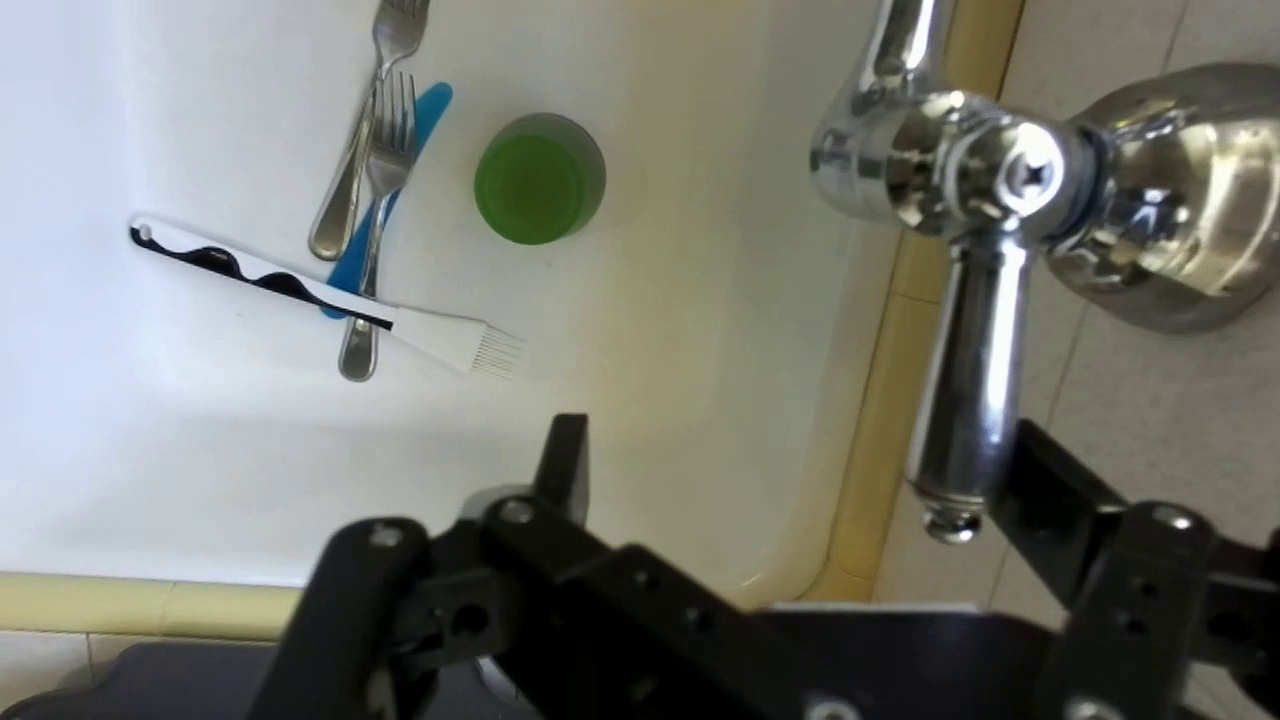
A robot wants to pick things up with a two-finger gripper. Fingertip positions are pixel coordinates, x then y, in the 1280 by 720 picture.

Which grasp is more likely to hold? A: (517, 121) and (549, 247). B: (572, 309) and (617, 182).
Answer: A

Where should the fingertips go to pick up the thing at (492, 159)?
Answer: [[475, 136], [596, 223]]

